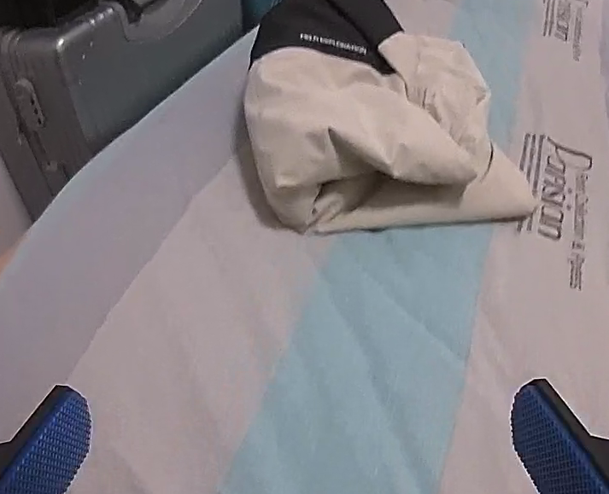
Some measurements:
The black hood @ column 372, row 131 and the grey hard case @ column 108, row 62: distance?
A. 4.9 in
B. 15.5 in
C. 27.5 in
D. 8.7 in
B
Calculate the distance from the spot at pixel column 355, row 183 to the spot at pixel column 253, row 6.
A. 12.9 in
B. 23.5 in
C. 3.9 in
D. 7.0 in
B
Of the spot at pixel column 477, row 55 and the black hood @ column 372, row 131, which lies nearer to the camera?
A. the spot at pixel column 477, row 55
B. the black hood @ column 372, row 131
B
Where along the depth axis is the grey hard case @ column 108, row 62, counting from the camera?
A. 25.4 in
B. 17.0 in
A
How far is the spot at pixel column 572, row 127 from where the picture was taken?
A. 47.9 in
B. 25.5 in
B
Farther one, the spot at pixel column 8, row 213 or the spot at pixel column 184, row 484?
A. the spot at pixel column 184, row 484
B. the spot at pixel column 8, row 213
B
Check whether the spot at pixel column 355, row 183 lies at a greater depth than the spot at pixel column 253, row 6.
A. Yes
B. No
B
